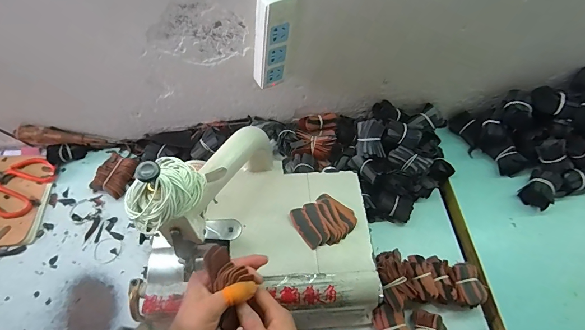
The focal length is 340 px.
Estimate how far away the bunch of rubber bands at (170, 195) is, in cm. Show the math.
Edges: (129, 218), (204, 174)
True size ≈ 9.3 cm
Size in pixels = √((204 − 129)² + (218 − 174)²) = 87 px
Depth = focal length × true size ÷ size in pixels = 340 × 9.3 ÷ 87 = 36.3 cm
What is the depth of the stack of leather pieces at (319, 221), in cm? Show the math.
Edges: (300, 236), (352, 209)
True size ≈ 9.4 cm
Size in pixels = √((352 − 300)² + (236 − 209)²) = 59 px
Depth = focal length × true size ÷ size in pixels = 340 × 9.4 ÷ 59 = 54.2 cm
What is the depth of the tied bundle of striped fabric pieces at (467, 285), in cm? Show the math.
Edges: (466, 262), (473, 307)
True size ≈ 8.4 cm
Size in pixels = √((473 − 466)² + (307 − 262)²) = 46 px
Depth = focal length × true size ÷ size in pixels = 340 × 8.4 ÷ 46 = 62.1 cm
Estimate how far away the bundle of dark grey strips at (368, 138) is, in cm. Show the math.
Edges: (370, 118), (370, 156)
True size ≈ 7.9 cm
Size in pixels = 156 − 118 = 38 px
Depth = focal length × true size ÷ size in pixels = 340 × 7.9 ÷ 38 = 70.7 cm
